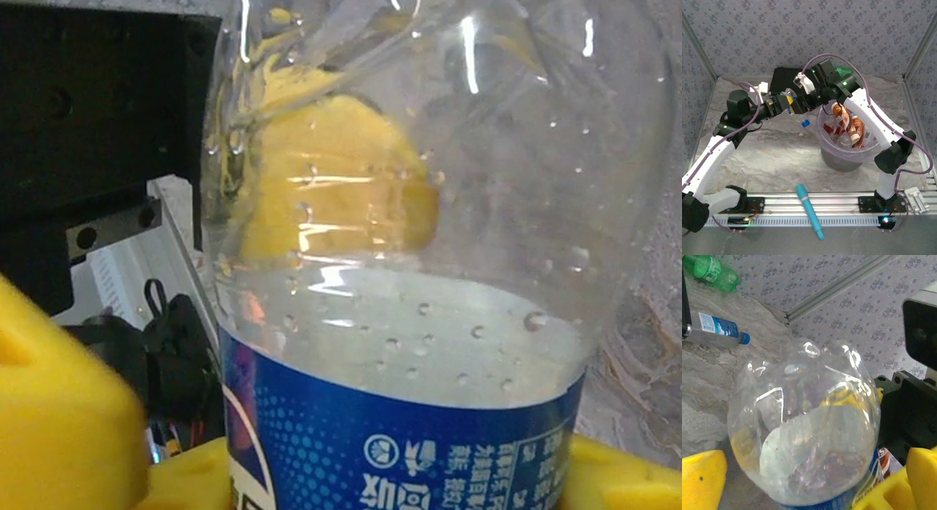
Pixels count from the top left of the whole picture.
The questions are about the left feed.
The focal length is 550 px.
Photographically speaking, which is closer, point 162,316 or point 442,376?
point 442,376

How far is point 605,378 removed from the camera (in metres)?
0.339

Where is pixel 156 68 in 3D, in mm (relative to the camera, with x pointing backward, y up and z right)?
(-140, 47, -46)

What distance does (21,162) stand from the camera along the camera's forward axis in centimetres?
11.9

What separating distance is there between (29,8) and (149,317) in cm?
53.7

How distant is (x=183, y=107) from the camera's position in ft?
0.494

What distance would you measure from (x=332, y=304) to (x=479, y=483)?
0.027m

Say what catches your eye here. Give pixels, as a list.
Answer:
- clear bottle [426,271]

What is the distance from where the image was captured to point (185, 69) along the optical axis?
14.7cm

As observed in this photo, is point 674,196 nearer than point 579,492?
No

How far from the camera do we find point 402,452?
2.32 inches

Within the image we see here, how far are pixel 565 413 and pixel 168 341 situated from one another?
0.546 metres

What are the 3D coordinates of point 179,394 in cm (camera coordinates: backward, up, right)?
(-49.3, -12.4, -14.2)

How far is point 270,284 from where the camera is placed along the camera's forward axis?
7.4cm

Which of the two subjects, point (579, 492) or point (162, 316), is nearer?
point (579, 492)

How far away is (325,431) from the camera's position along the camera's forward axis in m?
0.061

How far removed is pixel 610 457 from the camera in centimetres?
7.7
